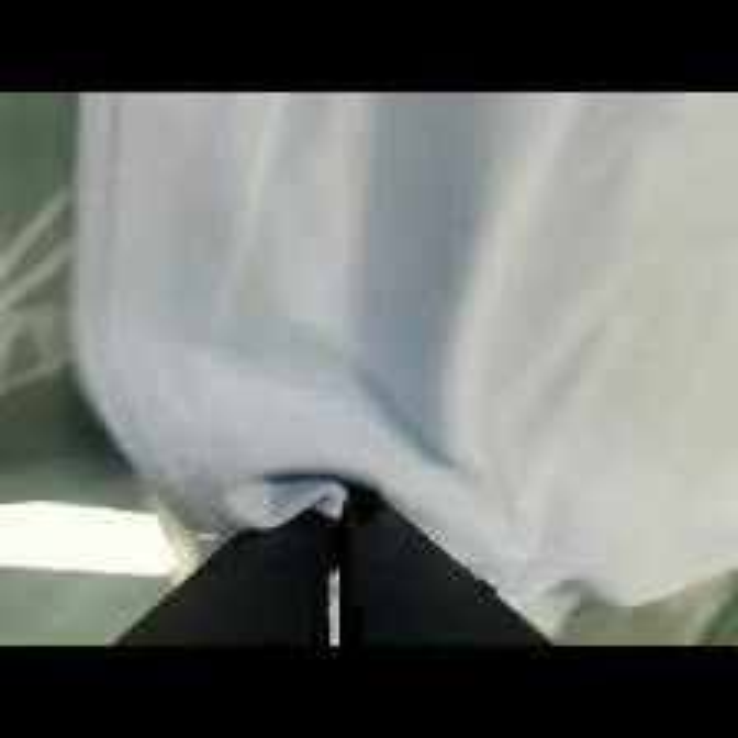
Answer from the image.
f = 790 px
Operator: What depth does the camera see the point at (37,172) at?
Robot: About 114 mm.
